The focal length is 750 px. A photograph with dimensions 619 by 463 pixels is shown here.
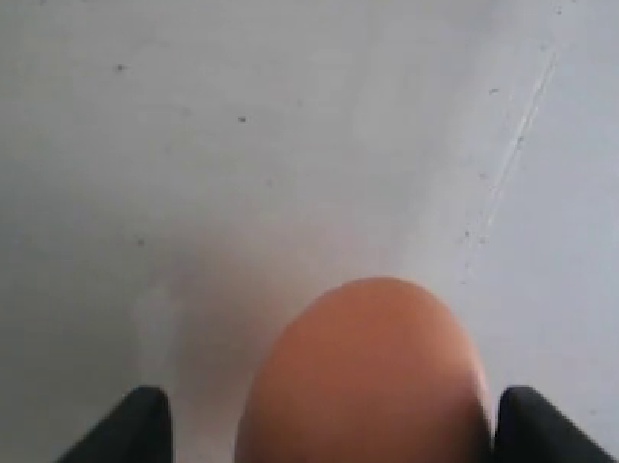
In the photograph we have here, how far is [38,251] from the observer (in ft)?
0.41

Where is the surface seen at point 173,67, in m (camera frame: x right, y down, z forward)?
(-0.022, -0.026, 0.123)

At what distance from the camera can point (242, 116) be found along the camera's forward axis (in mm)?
130

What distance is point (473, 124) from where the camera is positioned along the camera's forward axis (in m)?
0.15

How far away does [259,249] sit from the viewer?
0.455 feet

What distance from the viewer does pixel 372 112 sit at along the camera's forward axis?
0.454 ft

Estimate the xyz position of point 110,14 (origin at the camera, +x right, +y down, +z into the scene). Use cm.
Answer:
(-3.0, -3.3, 11.8)

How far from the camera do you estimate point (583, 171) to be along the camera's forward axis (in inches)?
6.29

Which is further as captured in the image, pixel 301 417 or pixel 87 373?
pixel 87 373

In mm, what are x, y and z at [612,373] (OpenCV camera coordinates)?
(75, 35, 183)

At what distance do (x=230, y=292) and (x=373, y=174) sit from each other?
35mm

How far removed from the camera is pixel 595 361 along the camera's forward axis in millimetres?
180

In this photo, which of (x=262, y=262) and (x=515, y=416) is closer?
(x=515, y=416)

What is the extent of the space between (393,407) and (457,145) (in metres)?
0.06

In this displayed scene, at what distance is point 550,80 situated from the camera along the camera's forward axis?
0.491ft

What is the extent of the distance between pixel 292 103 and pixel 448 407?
2.29 inches

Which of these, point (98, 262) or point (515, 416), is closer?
point (515, 416)

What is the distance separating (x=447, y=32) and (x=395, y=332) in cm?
5.9

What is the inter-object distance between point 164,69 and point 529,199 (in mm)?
80

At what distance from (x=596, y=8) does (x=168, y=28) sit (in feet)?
0.28

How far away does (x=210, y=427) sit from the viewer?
0.482 ft
